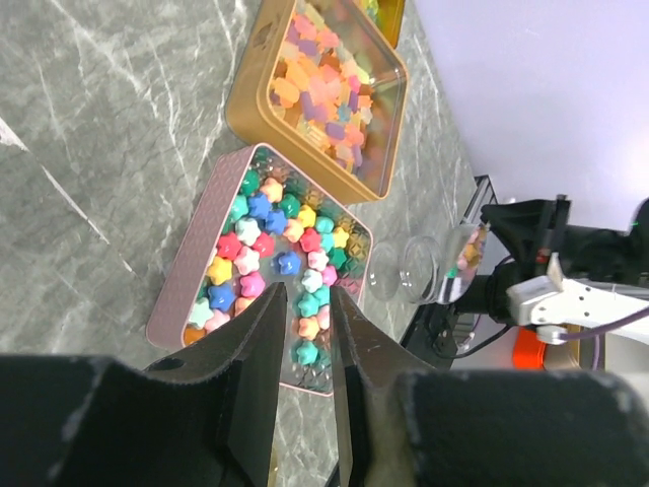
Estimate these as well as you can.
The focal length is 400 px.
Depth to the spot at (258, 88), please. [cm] Its depth is about 32.3 cm.
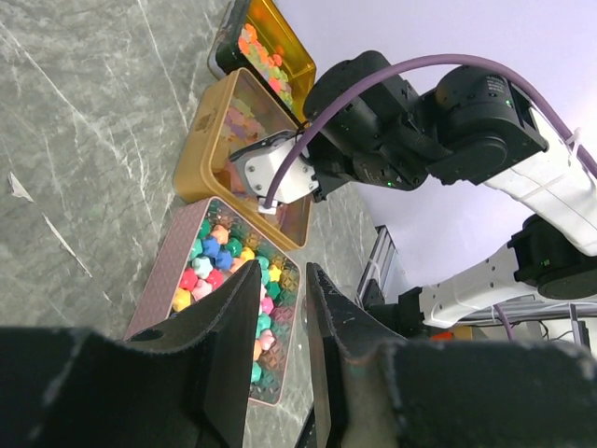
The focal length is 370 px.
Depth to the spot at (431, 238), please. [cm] Its depth is about 90.5 cm.
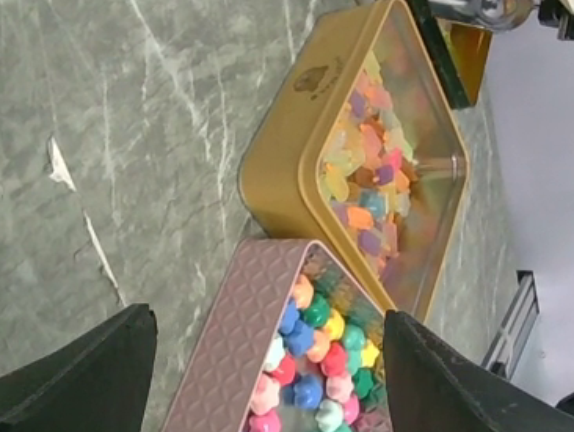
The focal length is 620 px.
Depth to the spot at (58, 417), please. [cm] Its depth is about 8.8 cm.
